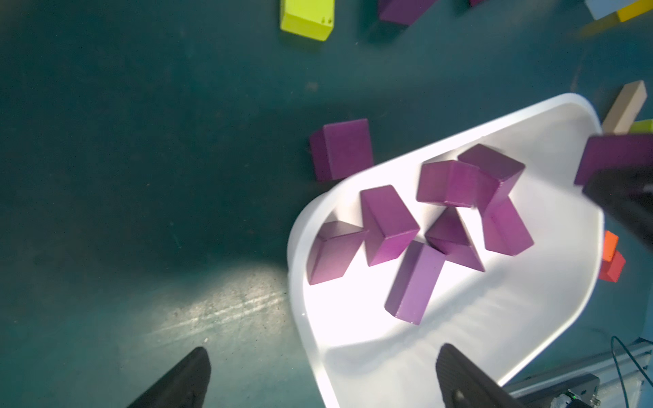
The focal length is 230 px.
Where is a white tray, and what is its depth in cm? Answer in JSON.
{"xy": [502, 312], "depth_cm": 20.2}
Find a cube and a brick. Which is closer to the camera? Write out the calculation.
Cube: pixel (388, 221), depth ≈ 15.4 cm
Brick: pixel (418, 274), depth ≈ 18.2 cm
Comparison: 15.4 < 18.2
Closer: cube
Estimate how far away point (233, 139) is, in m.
0.137
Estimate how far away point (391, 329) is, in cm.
19.7
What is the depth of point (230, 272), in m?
0.147
